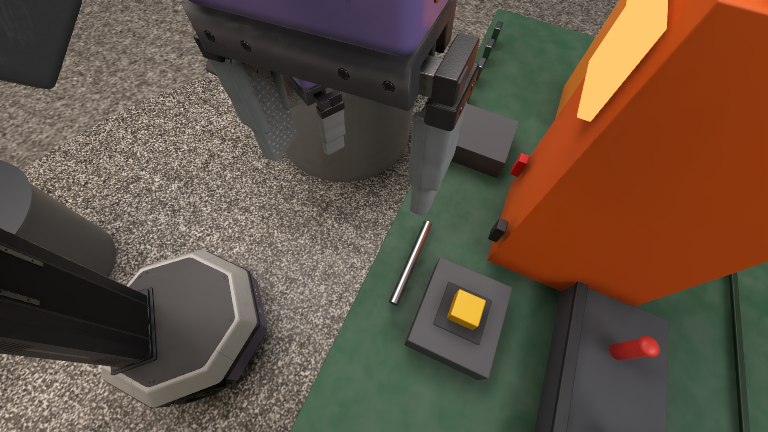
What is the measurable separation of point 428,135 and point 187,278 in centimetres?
128.6

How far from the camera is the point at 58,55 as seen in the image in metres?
0.07

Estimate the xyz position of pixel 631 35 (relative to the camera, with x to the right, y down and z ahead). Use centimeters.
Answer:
(20.8, -15.2, 28.1)

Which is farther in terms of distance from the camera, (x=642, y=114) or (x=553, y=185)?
(x=553, y=185)

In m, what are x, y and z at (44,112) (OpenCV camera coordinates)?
(-1.859, -0.567, 1.826)

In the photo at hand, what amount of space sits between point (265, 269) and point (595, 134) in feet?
4.57

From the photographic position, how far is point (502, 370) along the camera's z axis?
504 millimetres

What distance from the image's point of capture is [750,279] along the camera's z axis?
59.5cm

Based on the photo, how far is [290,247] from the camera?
1521 millimetres

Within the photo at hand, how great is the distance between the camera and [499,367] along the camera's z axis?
0.51m

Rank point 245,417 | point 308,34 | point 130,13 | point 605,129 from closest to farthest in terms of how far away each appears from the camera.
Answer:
point 308,34 → point 605,129 → point 245,417 → point 130,13

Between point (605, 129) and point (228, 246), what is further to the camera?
point (228, 246)

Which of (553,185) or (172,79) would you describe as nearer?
(553,185)

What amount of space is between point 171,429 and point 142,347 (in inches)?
15.21

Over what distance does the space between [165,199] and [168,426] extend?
97.3cm

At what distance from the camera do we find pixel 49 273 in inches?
29.87

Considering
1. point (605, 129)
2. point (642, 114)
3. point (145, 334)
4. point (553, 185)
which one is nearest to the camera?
point (642, 114)

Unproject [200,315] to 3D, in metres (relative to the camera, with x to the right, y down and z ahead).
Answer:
(-0.618, 0.335, 1.122)

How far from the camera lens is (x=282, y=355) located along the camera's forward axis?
51.37 inches

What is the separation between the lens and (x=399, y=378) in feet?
1.61

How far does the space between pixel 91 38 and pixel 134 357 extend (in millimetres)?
2232

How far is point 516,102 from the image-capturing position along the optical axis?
2.562ft

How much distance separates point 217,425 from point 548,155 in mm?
1373
